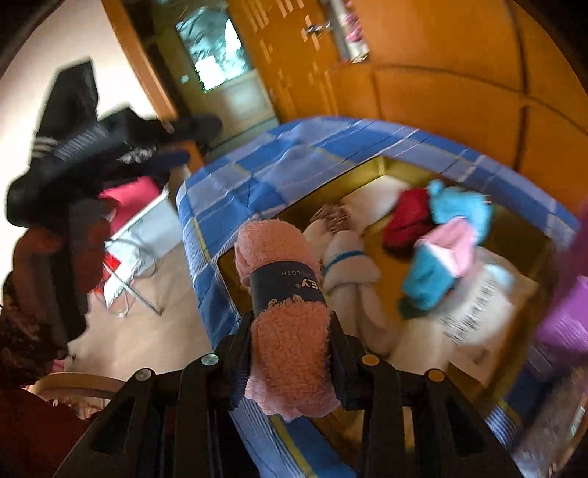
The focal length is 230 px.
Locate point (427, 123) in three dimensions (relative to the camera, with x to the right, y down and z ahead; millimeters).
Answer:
(332, -321, 399)

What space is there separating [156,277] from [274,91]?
1638 mm

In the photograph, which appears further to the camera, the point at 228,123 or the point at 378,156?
the point at 228,123

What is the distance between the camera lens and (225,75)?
249.2 centimetres

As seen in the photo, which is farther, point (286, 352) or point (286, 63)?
point (286, 63)

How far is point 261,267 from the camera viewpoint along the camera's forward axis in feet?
0.42

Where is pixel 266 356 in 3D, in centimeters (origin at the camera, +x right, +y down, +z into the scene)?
(-0.9, 4.1, 8.8)

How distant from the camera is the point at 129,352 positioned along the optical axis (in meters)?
0.95

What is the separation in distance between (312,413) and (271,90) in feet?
6.53

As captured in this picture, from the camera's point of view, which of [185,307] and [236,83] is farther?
[236,83]

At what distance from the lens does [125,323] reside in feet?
3.60

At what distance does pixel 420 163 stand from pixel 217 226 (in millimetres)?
385

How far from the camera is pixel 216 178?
547mm

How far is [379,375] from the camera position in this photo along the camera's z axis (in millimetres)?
64

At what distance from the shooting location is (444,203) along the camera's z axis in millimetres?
185

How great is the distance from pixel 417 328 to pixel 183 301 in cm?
113.6

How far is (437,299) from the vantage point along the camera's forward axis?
164 millimetres
